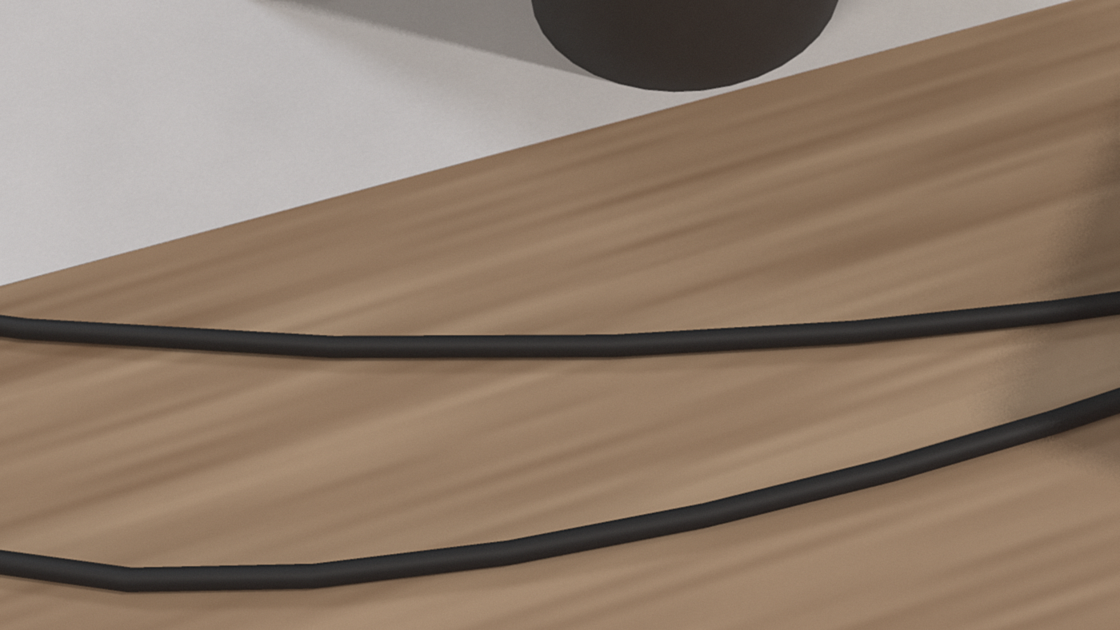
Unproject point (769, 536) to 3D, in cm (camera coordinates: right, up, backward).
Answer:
(3.0, -3.2, -20.5)

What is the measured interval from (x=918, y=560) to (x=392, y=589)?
0.075 meters

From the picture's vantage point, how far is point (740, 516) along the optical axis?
0.670 ft

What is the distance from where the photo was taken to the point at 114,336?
0.764 feet

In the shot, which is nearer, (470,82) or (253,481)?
(253,481)

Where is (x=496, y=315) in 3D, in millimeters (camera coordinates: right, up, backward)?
(-10, 0, -232)

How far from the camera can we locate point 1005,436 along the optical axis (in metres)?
0.207

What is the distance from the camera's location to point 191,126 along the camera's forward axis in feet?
0.867

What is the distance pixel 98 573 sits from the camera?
0.678 ft

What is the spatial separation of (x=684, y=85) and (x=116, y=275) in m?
0.106

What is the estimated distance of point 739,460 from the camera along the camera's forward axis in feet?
0.697

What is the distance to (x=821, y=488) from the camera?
0.204 m

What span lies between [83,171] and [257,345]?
5.8 cm

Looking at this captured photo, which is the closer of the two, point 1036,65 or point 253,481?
point 253,481

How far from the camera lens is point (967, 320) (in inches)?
8.63

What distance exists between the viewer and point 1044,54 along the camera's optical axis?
25.5cm

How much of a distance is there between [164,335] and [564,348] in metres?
0.066

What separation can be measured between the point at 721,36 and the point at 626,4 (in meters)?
0.018

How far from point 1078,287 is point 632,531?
0.083m

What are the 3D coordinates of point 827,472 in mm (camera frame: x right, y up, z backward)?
(39, -23, -206)
